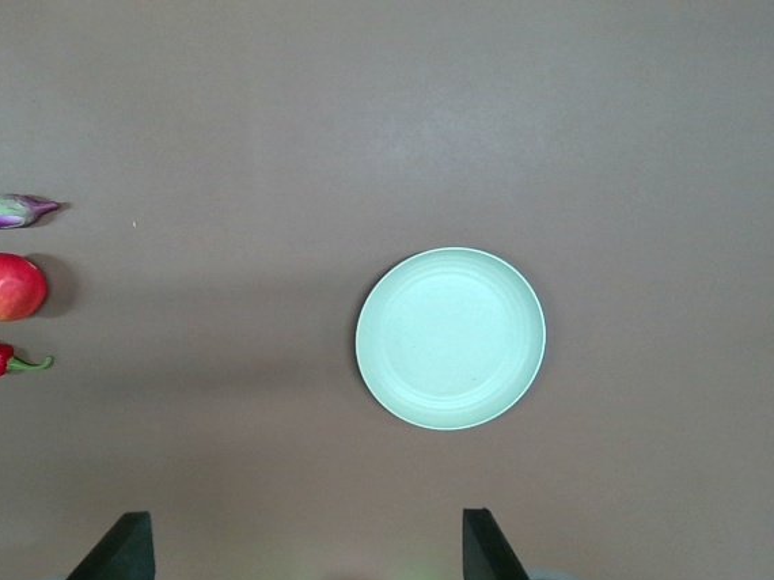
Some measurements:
The real-world width of the green plate is close to 0.225 m.
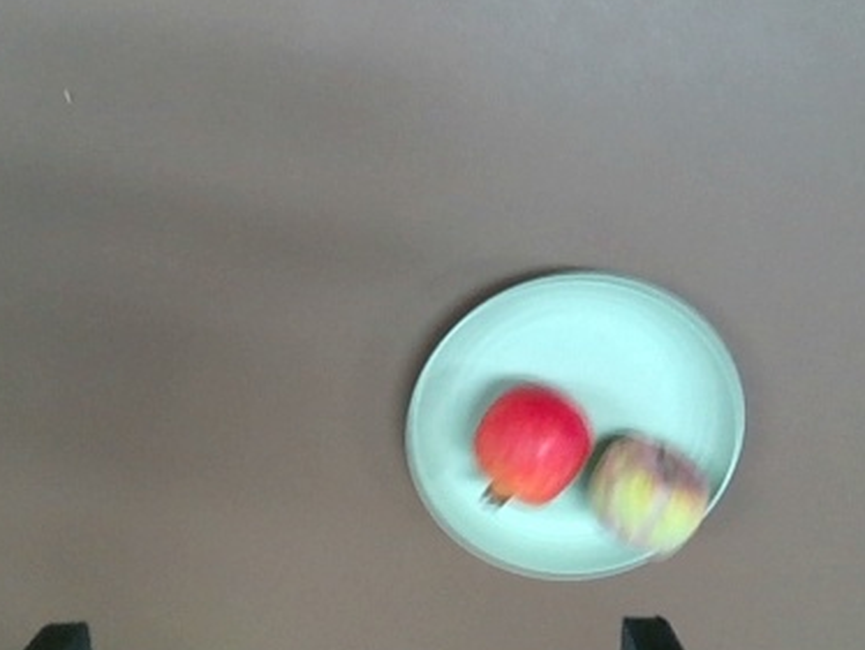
The real-world width of the glossy red fruit is close to 0.074 m.
